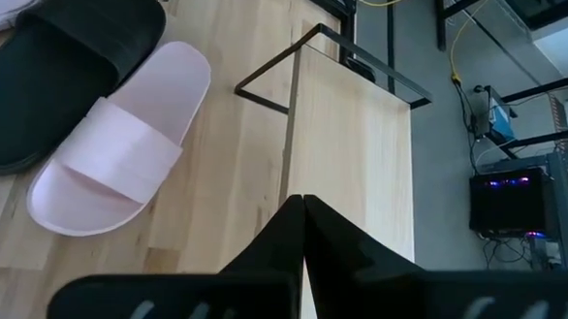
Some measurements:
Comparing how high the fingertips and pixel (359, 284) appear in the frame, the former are higher.
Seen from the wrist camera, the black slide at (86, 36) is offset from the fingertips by 194 mm left.
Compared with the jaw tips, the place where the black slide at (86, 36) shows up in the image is higher.
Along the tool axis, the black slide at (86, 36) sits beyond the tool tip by 225 mm.
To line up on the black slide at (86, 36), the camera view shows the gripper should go up.
